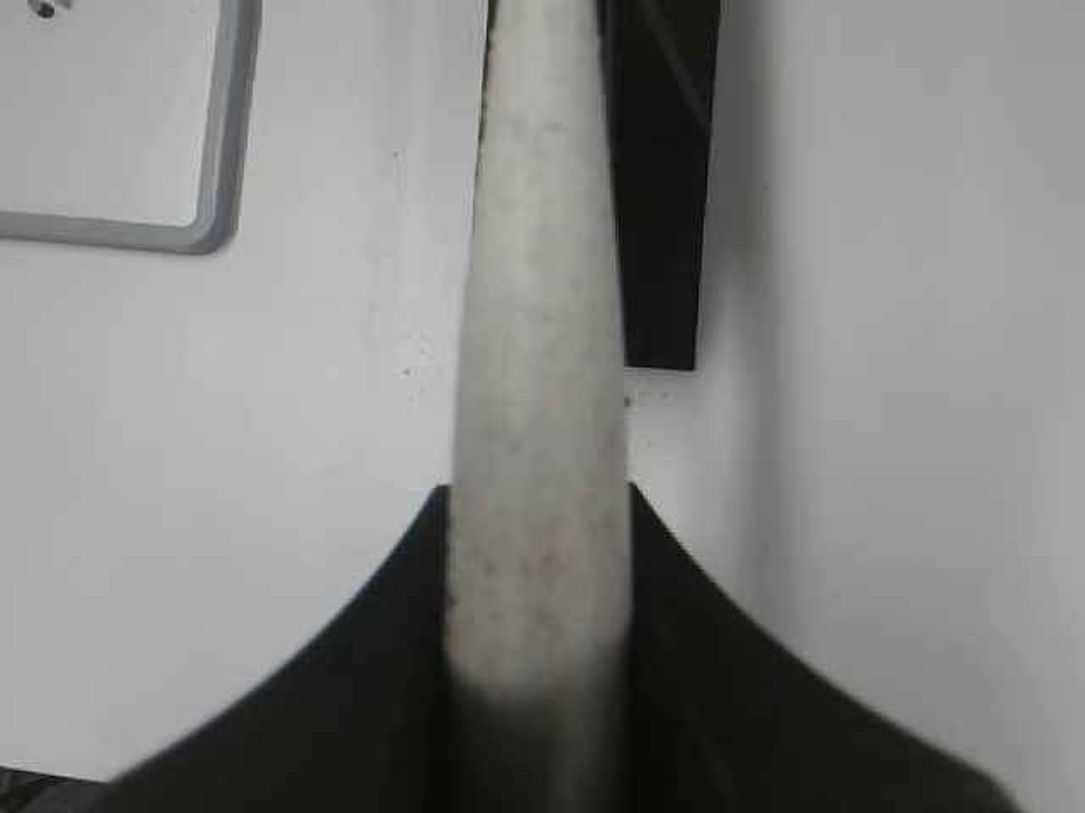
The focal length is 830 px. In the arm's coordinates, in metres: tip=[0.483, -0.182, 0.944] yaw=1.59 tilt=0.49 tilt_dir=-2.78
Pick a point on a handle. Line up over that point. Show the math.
Handle: pixel (534, 373)
Where the gripper would land: (537, 549)
Error right in the image ~ 0.006 m
Error up in the image ~ 0.025 m
Image right, in the arm's axes = (cos(yaw), sin(yaw)) = (cos(1.59), sin(1.59)) = (-0.019, 1.000)
Image up, in the arm's axes = (-sin(yaw), cos(yaw)) = (-1.000, -0.019)
Move = error right * image right + error up * image up = 0.006 * (-0.019, 1.000) + 0.025 * (-1.000, -0.019) = (-0.025, 0.006) m
Target = tip + move = (0.483, -0.182) + (-0.025, 0.006) = (0.458, -0.176) m
Distance to move = sqrt((-0.025)**2 + 0.006**2) = 0.026 m
Already lined up (within 0.02 m)? 0.026 >= 0.02, so no
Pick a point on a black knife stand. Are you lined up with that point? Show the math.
Black knife stand: pixel (665, 185)
Where the gripper would land: (537, 549)
Error right in the image ~ 0.018 m
Error up in the image ~ 0.095 m
Image right, in the arm's axes = (cos(yaw), sin(yaw)) = (cos(1.59), sin(1.59)) = (-0.019, 1.000)
Image up, in the arm's axes = (-sin(yaw), cos(yaw)) = (-1.000, -0.019)
Move = error right * image right + error up * image up = 0.018 * (-0.019, 1.000) + 0.095 * (-1.000, -0.019) = (-0.095, 0.016) m
Target = tip + move = (0.483, -0.182) + (-0.095, 0.016) = (0.388, -0.166) m
Distance to move = sqrt((-0.095)**2 + 0.016**2) = 0.096 m
Lined up (within 0.02 m)? 0.096 >= 0.02, so no
